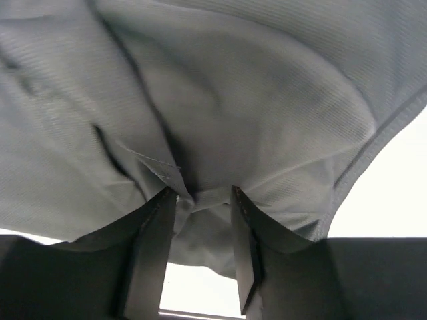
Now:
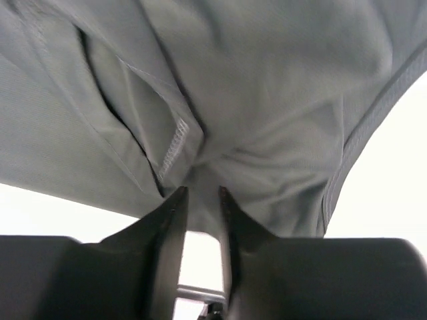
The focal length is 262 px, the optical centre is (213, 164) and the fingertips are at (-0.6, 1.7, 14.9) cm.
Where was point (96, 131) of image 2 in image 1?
[100, 185]
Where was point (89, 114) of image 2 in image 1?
[95, 173]
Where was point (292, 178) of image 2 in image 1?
[286, 220]
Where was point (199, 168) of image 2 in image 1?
[199, 212]
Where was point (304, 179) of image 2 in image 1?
[298, 220]
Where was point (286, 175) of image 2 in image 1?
[282, 217]
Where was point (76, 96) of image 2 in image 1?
[84, 160]
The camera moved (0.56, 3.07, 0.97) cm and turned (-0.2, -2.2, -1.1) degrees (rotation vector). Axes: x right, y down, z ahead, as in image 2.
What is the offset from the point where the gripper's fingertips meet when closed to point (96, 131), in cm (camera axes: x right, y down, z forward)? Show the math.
In image 1: (100, 185)
Lens distortion: small
With the camera's turn undone = (100, 185) rotated by (0.2, 2.2, 1.1) degrees = (111, 182)
Shift in y = 182 - 131 = 51 px
Pixels from centre = 182 - 164 = 18 px
Depth = (focal length · move down - pixels from centre · move ahead) / shift = (262 · 3.07 - 18 · 0.97) / 51 = (804.34 - 17.46) / 51 = 786.88 / 51 = 15.4 cm
Right of the camera = (x - centre x) · depth / focal length = (96 - 213) · 15.4 / 262 = -6.9 cm
Down from the camera = (y - centre y) · depth / focal length = (131 - 164) · 15.4 / 262 = -1.9 cm
Offset = (right, down, depth) - fingertips = (-6.9, -1.9, 15.4) - (-0.6, 1.7, 14.9) = (-6.3, -3.6, 0.5) cm
Between the fingers? no
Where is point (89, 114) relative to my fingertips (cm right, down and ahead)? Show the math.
In image 1: (95, 173)
Lens distortion: small
With the camera's turn undone = (95, 173) rotated by (0.2, 2.2, 1.1) degrees = (107, 170)
Shift in y = 170 - 114 = 56 px
Pixels from centre = 170 - 164 = 6 px
Depth = (focal length · move down - pixels from centre · move ahead) / shift = (262 · 3.07 - 6 · 0.97) / 56 = (804.34 - 5.82) / 56 = 798.52 / 56 = 14.3 cm
Right of the camera = (x - centre x) · depth / focal length = (89 - 213) · 14.3 / 262 = -6.8 cm
Down from the camera = (y - centre y) · depth / focal length = (114 - 164) · 14.3 / 262 = -2.7 cm
Offset = (right, down, depth) - fingertips = (-6.8, -2.7, 14.3) - (-0.6, 1.7, 14.9) = (-6.2, -4.4, -0.6) cm
Between the fingers? no
